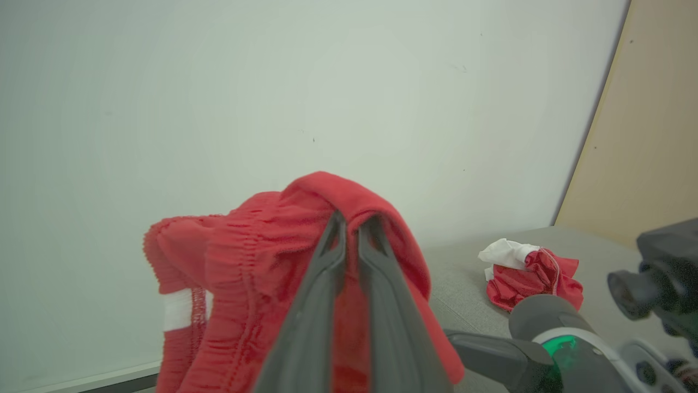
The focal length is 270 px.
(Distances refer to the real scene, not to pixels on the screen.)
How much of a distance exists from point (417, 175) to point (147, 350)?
83.0 cm

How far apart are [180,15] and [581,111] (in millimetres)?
1533

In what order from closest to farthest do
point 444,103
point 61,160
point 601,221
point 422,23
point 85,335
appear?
1. point 61,160
2. point 85,335
3. point 422,23
4. point 444,103
5. point 601,221

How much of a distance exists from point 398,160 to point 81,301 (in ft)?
2.576

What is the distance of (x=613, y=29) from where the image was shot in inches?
41.10

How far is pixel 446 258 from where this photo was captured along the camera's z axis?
0.691m

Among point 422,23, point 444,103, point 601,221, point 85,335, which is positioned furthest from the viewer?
point 601,221

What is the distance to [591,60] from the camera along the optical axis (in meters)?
1.056

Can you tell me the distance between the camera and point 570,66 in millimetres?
1001

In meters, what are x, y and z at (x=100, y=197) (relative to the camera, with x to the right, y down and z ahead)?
(-0.450, -0.022, 0.451)

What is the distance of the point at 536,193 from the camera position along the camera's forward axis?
1218 mm

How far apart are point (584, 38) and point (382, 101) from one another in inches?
38.16

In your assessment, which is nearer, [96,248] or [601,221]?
[96,248]

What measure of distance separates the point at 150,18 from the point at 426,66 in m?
0.598

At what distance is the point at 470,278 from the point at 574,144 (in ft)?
3.696

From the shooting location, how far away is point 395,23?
1.979 feet

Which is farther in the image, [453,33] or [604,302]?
[453,33]

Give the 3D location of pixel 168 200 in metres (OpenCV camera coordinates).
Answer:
(-0.359, -0.019, 0.508)

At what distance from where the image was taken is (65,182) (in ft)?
1.377

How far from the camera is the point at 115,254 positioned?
493 millimetres

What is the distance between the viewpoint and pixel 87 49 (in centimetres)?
37.7

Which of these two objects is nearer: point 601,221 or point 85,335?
point 85,335

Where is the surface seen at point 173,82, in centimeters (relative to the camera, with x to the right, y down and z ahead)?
(-31.1, -22.2, 44.8)
